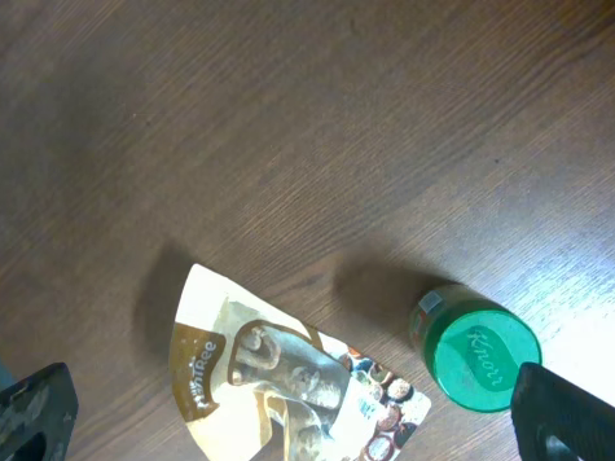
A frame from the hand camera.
1. The green-lidded jar is the target. Which way does the snack pouch have to move in the image to reach it, right or left?
A) left B) right
B
2. gripper goes 0.3 m forward, fingertips short of the green-lidded jar?
A) No B) Yes
A
3. In the direction the gripper is pointing, would moving 0.36 m take the fingertips beyond the snack pouch?
A) No B) Yes
B
